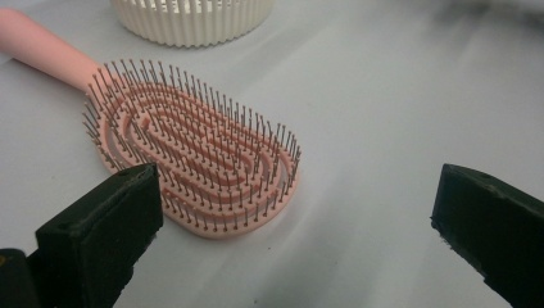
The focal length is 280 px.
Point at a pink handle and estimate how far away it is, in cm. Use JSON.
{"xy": [28, 42], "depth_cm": 17.8}
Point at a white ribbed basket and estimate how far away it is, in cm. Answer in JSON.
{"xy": [180, 22], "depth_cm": 20.2}
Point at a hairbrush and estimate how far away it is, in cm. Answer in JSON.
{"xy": [161, 119], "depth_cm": 17.1}
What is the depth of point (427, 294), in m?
0.141
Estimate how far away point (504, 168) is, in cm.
19.6
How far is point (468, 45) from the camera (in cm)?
28.7
